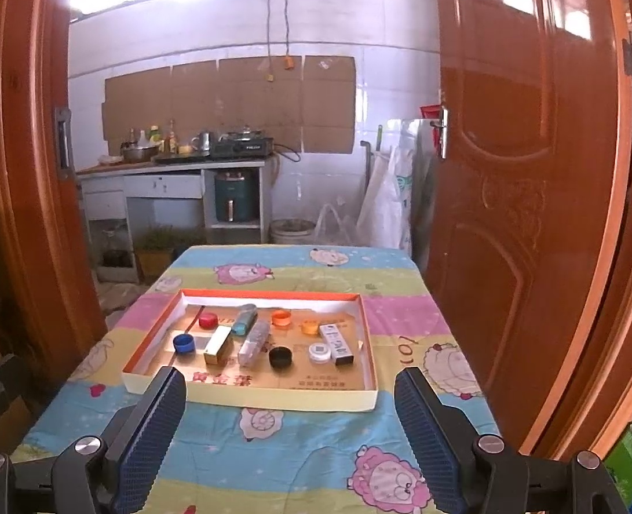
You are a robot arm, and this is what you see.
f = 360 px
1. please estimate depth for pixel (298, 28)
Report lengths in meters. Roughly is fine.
1.99 m.
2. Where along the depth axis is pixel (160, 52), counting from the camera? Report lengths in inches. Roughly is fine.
80 in.
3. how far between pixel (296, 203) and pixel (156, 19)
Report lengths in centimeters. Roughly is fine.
171 cm.
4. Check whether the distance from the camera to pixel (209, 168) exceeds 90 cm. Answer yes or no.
Yes.
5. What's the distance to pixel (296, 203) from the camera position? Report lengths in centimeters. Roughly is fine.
233 cm.
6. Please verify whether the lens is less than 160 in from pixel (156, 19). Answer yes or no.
Yes.
